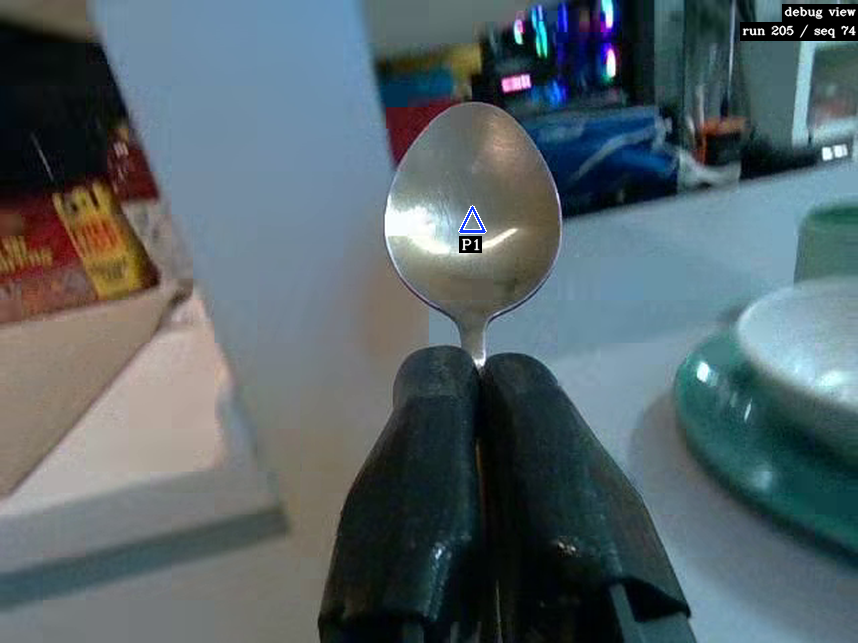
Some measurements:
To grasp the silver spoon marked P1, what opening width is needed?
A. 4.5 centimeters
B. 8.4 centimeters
A. 4.5 centimeters
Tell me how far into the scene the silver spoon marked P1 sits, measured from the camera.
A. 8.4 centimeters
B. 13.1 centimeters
B. 13.1 centimeters
